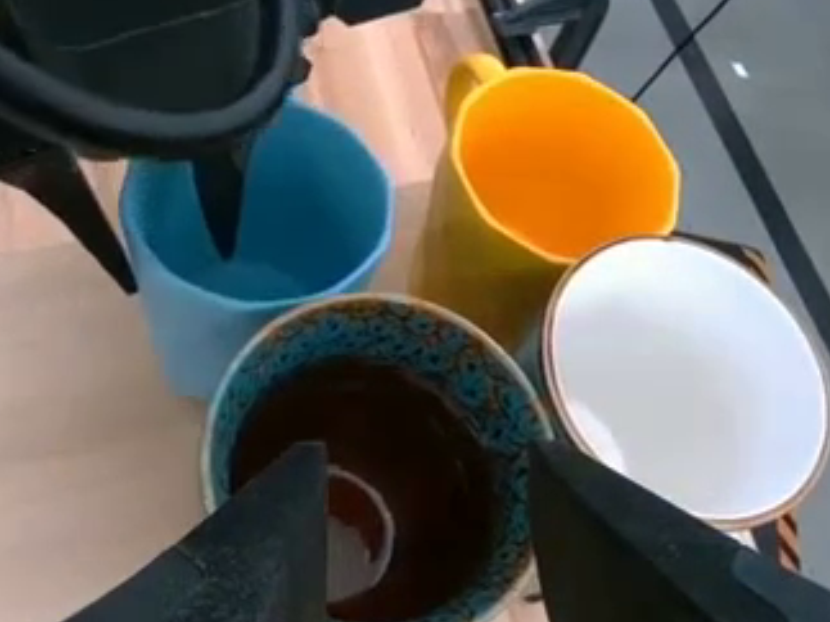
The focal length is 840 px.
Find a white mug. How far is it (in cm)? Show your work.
Location: (669, 350)
Edge pixels: (552, 294), (826, 452)
Apparent span = sqrt((826 - 552)**2 + (452 - 294)**2) = 316 px
Physical span ~ 9.5 cm
Distance = focal length * physical span / apparent span = 840 * 9.5 / 316 = 25.3 cm
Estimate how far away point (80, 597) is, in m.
0.303
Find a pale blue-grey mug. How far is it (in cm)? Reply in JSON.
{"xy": [317, 217], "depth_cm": 32.2}
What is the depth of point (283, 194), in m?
0.323
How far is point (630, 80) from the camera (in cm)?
196.5
